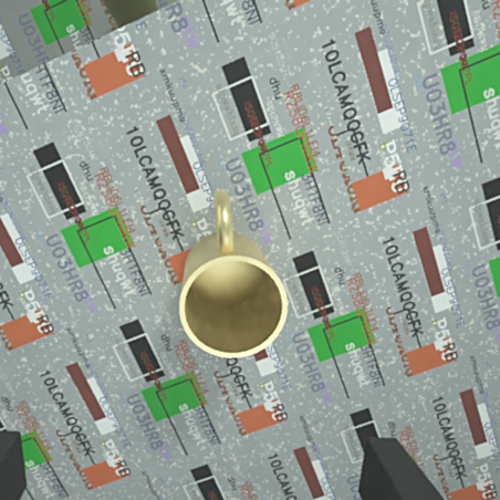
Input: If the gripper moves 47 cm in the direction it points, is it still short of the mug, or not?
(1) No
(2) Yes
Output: 1
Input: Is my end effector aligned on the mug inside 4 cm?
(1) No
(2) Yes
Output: 1
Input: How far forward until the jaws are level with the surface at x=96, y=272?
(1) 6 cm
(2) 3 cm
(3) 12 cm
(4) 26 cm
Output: 4
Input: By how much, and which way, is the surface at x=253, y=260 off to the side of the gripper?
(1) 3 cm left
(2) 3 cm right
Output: 2
